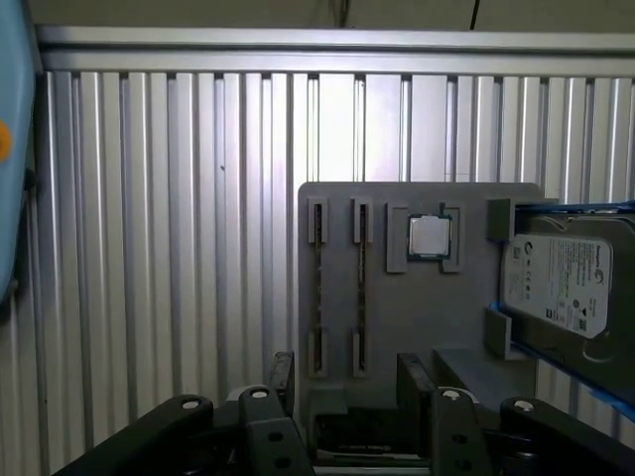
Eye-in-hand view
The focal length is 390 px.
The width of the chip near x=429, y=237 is 0.033 m.
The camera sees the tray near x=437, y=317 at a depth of 0.335 m.
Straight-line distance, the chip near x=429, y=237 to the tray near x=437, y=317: 0.072 m.
